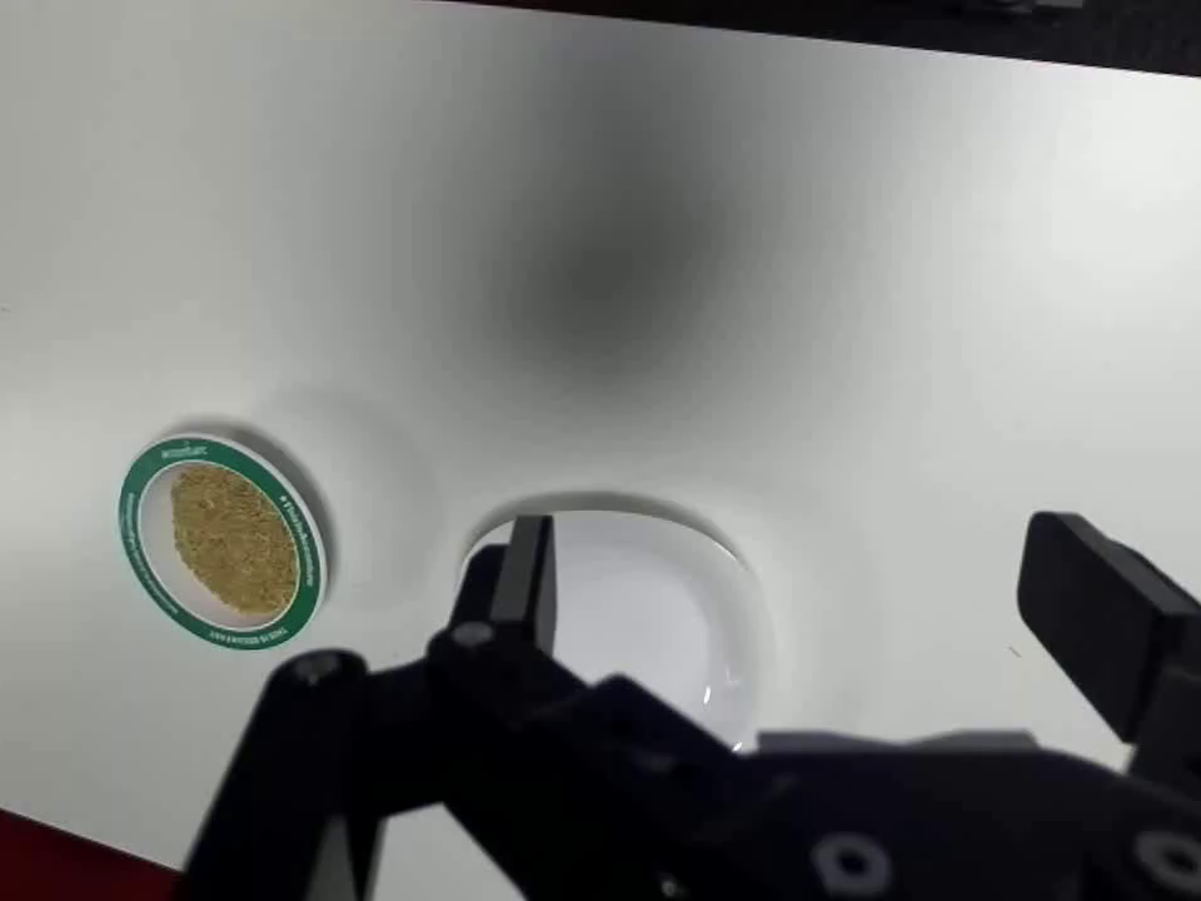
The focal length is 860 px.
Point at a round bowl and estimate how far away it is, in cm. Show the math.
Location: (159, 539)
Edge pixels: (137, 457), (305, 624)
Size in pixels = √((305 - 137)² + (624 - 457)²) = 237 px
True size ≈ 16.1 cm
Depth = focal length × true size / size in pixels = 860 × 16.1 / 237 = 58.4 cm
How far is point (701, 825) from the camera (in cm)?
7.7
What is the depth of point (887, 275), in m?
0.470
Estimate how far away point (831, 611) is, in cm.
53.9
